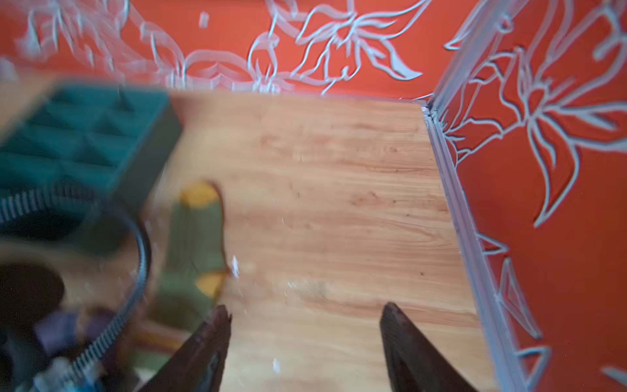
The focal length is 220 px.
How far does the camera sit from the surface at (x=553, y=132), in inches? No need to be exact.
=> 12
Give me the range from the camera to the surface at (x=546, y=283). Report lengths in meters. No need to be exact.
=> 0.31
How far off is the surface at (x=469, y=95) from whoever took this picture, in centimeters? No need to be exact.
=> 48
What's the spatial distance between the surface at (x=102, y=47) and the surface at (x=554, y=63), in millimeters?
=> 903
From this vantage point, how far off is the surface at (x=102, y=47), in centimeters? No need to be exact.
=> 54
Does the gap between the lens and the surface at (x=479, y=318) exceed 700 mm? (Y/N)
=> N
